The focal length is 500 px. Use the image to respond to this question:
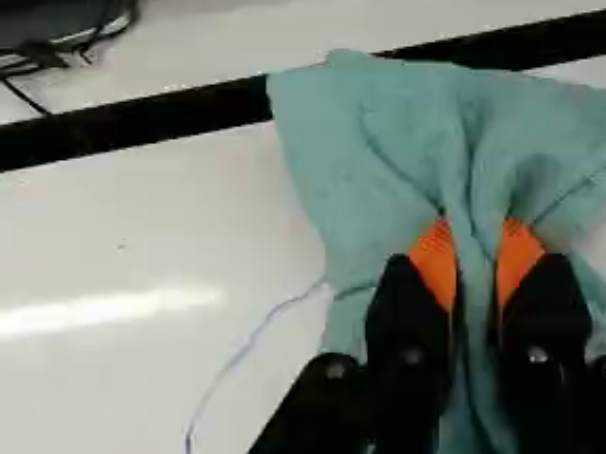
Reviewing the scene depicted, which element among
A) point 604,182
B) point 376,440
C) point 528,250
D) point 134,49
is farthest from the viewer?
point 134,49

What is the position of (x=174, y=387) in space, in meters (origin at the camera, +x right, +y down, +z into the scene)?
(-0.047, 0.062, 0.237)

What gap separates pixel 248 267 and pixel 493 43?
0.163 m

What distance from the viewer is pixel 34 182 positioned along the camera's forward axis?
1.007 feet

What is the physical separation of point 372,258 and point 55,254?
16.3cm

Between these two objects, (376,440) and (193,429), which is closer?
(376,440)

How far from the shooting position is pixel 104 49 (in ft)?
1.055

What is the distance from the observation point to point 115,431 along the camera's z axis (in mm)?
240

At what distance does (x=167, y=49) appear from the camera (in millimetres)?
307

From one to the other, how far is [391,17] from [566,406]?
22.1 centimetres

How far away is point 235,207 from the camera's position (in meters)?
0.260

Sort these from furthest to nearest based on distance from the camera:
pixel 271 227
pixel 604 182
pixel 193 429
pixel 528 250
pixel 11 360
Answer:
pixel 11 360 → pixel 271 227 → pixel 193 429 → pixel 604 182 → pixel 528 250

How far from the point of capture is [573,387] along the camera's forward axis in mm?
115

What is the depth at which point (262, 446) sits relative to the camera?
0.120 meters

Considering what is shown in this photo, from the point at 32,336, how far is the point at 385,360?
7.55 inches

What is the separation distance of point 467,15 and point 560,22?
0.165 feet

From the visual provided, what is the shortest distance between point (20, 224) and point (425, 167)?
0.684 feet

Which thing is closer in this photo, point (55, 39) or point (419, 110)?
point (419, 110)

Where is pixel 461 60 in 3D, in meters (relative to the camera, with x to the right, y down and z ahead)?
(0.080, -0.088, 0.251)

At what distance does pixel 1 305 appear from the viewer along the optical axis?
0.284m

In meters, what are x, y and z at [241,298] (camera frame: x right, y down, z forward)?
(-0.023, 0.029, 0.241)

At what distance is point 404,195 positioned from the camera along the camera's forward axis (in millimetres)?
187

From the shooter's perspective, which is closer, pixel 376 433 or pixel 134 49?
pixel 376 433
